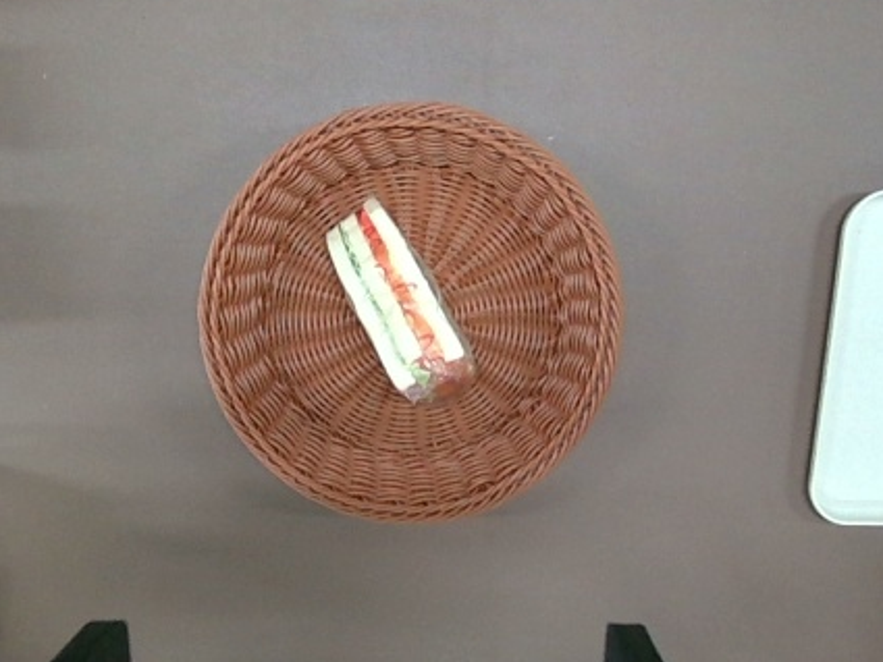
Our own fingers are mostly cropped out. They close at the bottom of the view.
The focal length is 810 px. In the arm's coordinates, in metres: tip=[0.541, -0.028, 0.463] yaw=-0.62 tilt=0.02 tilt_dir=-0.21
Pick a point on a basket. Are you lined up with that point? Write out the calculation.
Basket: pixel (262, 409)
Going straight down, the gripper lands at: (399, 379)
Gap right in the picture ≈ -0.101 m
Gap up in the picture ≈ -0.035 m
Picture right, in the arm's axes = (cos(yaw), sin(yaw)) = (cos(-0.62), sin(-0.62)) = (0.814, -0.581)
Picture up, in the arm's axes = (-sin(yaw), cos(yaw)) = (0.581, 0.814)
Move = gap right × picture right + gap up × picture up = -0.101 × (0.814, -0.581) + (-0.035) × (0.581, 0.814) = (-0.103, 0.030) m
Goal = tip + move = (0.541, -0.028) + (-0.103, 0.030) = (0.438, 0.002) m
Length of the move = √((-0.103)² + 0.030²) = 0.107 m
Lined up (within 0.02 m)? 0.107 ≥ 0.02, so no
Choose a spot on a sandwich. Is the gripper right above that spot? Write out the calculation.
Sandwich: pixel (397, 304)
Going straight down, the gripper lands at: (399, 379)
Gap right in the picture ≈ -0.001 m
Gap up in the picture ≈ 0.044 m
Picture right, in the arm's axes = (cos(yaw), sin(yaw)) = (cos(-0.62), sin(-0.62)) = (0.814, -0.581)
Picture up, in the arm's axes = (-sin(yaw), cos(yaw)) = (0.581, 0.814)
Move = gap right × picture right + gap up × picture up = -0.001 × (0.814, -0.581) + 0.044 × (0.581, 0.814) = (0.025, 0.036) m
Goal = tip + move = (0.541, -0.028) + (0.025, 0.036) = (0.566, 0.008) m
Length of the move = √(0.025² + 0.036²) = 0.044 m
Lined up (within 0.02 m)? 0.044 ≥ 0.02, so no
